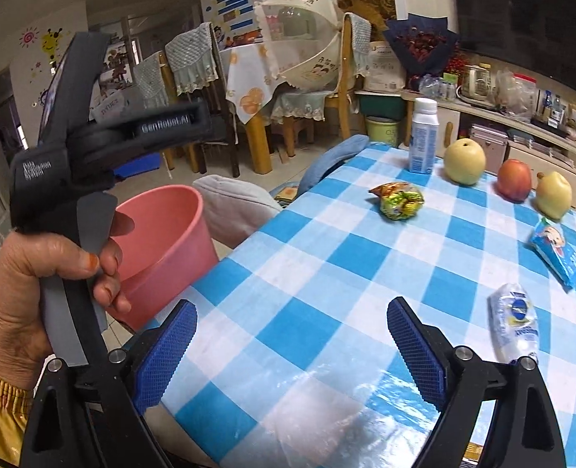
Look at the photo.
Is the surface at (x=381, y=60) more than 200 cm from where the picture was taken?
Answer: nope
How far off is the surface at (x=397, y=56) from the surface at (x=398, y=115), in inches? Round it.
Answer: 14 in
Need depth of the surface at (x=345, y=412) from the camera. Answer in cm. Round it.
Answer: 15 cm
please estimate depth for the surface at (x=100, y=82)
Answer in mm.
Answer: 2509 mm
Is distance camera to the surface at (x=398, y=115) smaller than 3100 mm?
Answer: yep
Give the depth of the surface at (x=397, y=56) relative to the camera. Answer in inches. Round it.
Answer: 42 in
